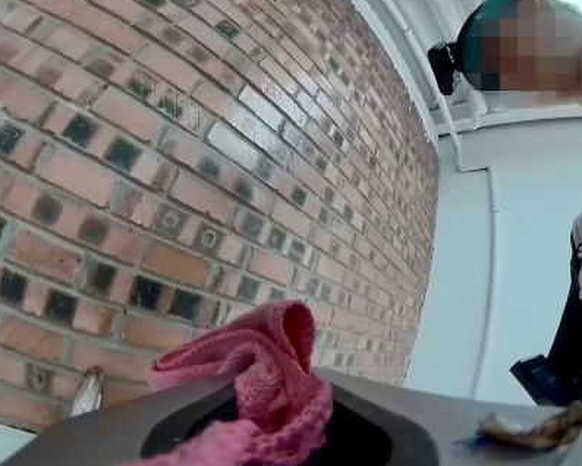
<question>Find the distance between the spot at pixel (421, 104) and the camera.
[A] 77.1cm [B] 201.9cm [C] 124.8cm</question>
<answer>C</answer>
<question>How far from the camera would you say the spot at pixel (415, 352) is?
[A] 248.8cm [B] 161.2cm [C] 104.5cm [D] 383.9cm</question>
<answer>C</answer>
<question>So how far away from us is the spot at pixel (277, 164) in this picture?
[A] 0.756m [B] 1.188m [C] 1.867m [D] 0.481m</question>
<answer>D</answer>
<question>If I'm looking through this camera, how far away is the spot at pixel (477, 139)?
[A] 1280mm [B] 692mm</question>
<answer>A</answer>
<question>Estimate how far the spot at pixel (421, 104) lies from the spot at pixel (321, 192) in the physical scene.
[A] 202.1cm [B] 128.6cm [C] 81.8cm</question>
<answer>B</answer>
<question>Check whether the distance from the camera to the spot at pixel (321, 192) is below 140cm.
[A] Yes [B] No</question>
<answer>A</answer>
